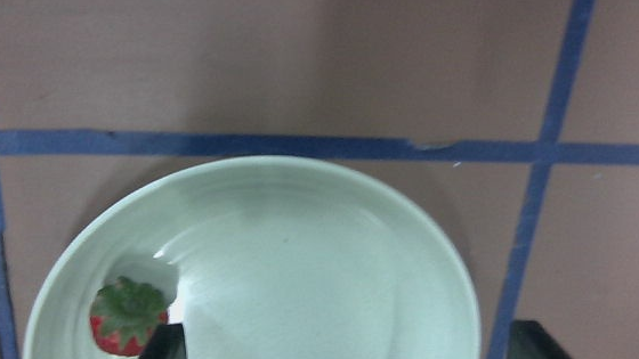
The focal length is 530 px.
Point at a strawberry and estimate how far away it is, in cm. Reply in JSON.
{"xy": [127, 309], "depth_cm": 21.2}
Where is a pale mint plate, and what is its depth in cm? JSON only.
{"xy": [332, 326], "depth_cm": 25.1}
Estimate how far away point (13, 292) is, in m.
0.233
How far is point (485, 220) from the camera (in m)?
0.246
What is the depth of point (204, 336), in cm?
24.4
